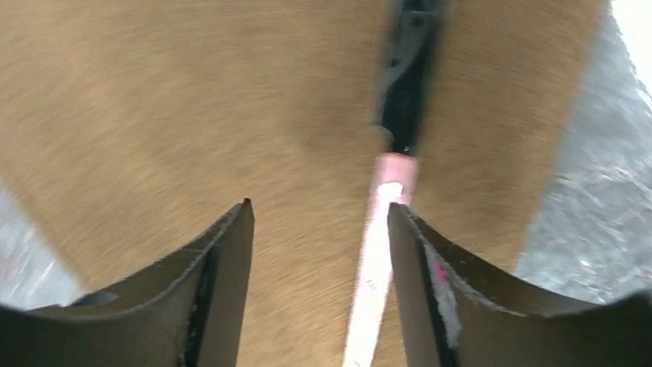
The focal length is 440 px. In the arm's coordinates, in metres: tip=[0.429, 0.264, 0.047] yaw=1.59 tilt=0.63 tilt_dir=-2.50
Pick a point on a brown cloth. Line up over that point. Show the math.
Brown cloth: at (174, 37)
Where the gripper would land: (349, 182)
Gap right in the image ≈ -0.075 m
Gap up in the image ≈ 0.053 m
Image right, in the arm's axes = (cos(yaw), sin(yaw)) = (cos(1.59), sin(1.59)) = (-0.019, 1.000)
Image up, in the arm's axes = (-sin(yaw), cos(yaw)) = (-1.000, -0.019)
Move = gap right × image right + gap up × image up = -0.075 × (-0.019, 1.000) + 0.053 × (-1.000, -0.019) = (-0.052, -0.076) m
New position = tip + move = (0.429, 0.264) + (-0.052, -0.076) = (0.377, 0.188) m
Length of the move = √((-0.052)² + (-0.076)²) = 0.092 m
Lined up before moving (within 0.02 m)? 0.092 ≥ 0.02, so no
